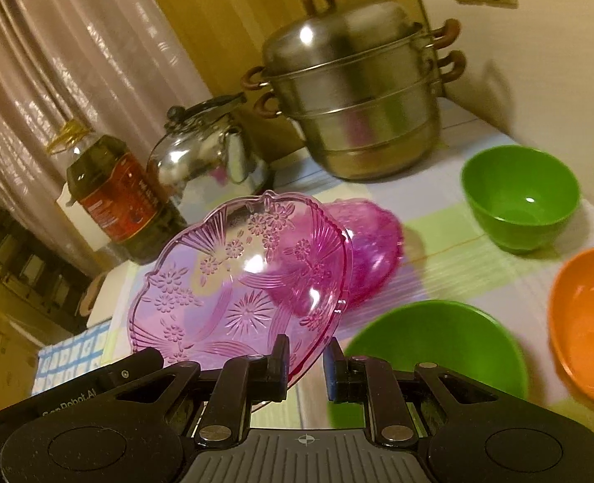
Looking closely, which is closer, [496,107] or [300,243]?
[300,243]

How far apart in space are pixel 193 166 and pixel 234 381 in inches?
20.15

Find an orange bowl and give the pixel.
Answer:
(592, 327)

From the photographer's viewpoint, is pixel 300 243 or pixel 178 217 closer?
pixel 300 243

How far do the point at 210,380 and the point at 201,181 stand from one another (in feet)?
1.659

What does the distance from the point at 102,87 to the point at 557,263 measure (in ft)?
5.996

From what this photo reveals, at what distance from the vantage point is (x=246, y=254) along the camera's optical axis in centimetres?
22.4

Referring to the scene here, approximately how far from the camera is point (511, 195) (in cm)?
33.5

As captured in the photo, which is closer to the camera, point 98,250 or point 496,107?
point 496,107

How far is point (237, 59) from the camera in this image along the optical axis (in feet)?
1.849

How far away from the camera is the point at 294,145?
0.703 m

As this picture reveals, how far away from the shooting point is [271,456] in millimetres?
48

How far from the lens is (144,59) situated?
3.947ft

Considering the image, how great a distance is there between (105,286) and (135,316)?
154.3 centimetres

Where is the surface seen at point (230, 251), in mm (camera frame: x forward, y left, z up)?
(228, 49, -7)

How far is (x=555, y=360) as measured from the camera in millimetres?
178

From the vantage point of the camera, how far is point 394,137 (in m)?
0.443

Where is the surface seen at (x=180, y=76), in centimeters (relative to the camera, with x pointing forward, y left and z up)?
(129.2, 57.0, 82.4)
